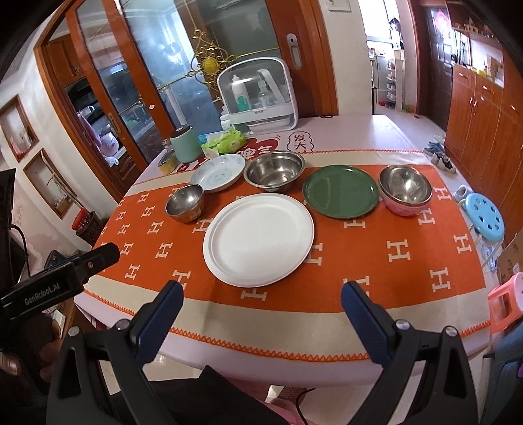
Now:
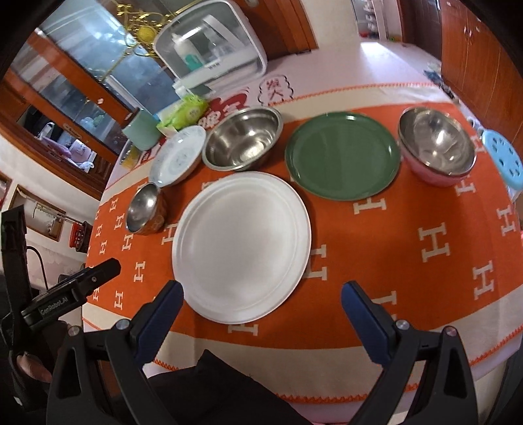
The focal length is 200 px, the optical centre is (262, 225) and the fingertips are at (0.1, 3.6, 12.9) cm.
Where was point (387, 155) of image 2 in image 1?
[370, 195]
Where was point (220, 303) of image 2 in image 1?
[239, 274]
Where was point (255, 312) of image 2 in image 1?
[265, 280]
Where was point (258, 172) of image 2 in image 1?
[282, 194]
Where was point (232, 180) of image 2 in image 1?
[261, 196]
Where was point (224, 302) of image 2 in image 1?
[242, 274]
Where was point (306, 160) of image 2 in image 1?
[317, 191]
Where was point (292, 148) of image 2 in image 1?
[309, 183]
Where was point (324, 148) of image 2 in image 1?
[329, 186]
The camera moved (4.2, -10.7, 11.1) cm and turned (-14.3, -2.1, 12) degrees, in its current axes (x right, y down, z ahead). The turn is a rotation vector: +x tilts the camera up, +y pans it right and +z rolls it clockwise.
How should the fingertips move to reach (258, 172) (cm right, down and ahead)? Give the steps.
Same point in image 1: (282, 194)
Lens distortion: small
Without the rotation = (282, 194) rotated by (14.3, 2.1, -12) degrees = (278, 135)
Disparity in y = 135 − 172 = -37 px
Pixels from centre = 135 − 225 = -90 px
Depth = (focal length × move down − pixels from centre × move ahead) ÷ disparity = (200 × (-10.7) − (-90) × 11.1) ÷ (-37) = (-2140 − (-999)) ÷ (-37) = -1141 ÷ (-37) = 30.8 cm
Right of the camera ≈ -0.5 cm
Down from the camera ≈ -8.4 cm
Offset = (right, down, depth) − fingertips = (-0.5, -8.4, 30.8) − (0.1, 3.6, 12.9) = (-0.6, -12.0, 17.9) cm
Would closing now pinch that exact spot? no
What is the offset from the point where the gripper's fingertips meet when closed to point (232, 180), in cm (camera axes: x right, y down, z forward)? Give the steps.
Same point in image 1: (261, 196)
Lens distortion: small
Without the rotation = (261, 196) rotated by (14.3, 2.1, -12) degrees = (257, 142)
Disparity in y = 142 − 180 = -38 px
Pixels from centre = 142 − 225 = -83 px
Depth = (focal length × move down − pixels from centre × move ahead) ÷ disparity = (200 × (-10.7) − (-83) × 11.1) ÷ (-38) = (-2140 − (-921.3)) ÷ (-38) = -1218.7 ÷ (-38) = 32.1 cm
Right of the camera ≈ -4.8 cm
Down from the camera ≈ -7.5 cm
Offset = (right, down, depth) − fingertips = (-4.8, -7.5, 32.1) − (0.1, 3.6, 12.9) = (-4.9, -11.1, 19.2) cm
Would closing now pinch that exact spot? no
